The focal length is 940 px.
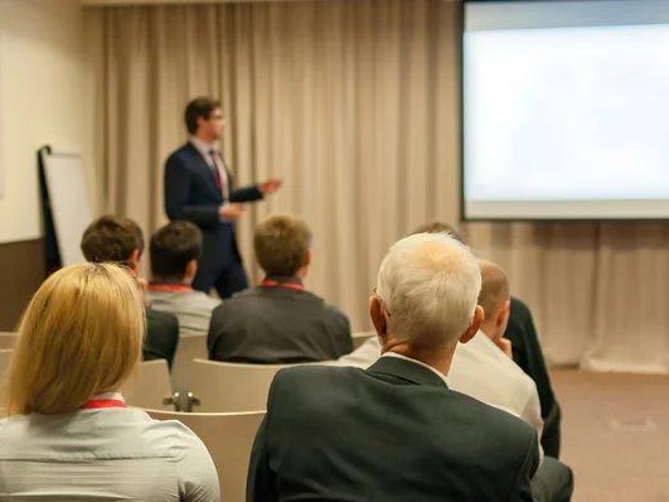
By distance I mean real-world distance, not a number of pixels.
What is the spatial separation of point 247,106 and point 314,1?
852 mm

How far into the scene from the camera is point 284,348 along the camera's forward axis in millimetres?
3041

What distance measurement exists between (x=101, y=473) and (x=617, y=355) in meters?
5.26

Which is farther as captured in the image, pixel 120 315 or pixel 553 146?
pixel 553 146

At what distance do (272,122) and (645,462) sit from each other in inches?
137

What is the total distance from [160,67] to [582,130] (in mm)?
2921

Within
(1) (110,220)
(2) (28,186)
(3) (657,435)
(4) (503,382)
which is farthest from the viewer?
(2) (28,186)

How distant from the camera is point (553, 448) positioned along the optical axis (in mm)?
3030

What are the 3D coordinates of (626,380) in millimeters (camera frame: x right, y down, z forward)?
(1836, 811, 5944)

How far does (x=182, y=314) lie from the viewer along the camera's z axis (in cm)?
359

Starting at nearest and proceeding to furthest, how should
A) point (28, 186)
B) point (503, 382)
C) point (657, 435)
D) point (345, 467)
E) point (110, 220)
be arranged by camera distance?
point (345, 467) < point (503, 382) < point (110, 220) < point (657, 435) < point (28, 186)

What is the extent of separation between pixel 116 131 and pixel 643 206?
3.66 metres

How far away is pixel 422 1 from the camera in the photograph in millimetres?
6368

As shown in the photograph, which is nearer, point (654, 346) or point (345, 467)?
point (345, 467)

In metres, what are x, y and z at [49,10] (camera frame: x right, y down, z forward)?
(-1.86, -1.57, 6.13)

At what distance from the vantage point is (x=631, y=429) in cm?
481

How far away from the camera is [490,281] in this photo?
245 centimetres

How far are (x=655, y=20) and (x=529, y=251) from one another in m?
1.66

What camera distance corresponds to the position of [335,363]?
8.20 feet

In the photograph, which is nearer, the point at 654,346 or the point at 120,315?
the point at 120,315

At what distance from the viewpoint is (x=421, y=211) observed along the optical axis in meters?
6.50

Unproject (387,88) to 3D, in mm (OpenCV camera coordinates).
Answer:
(361, -1106, 6439)

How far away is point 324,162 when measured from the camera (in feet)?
21.6
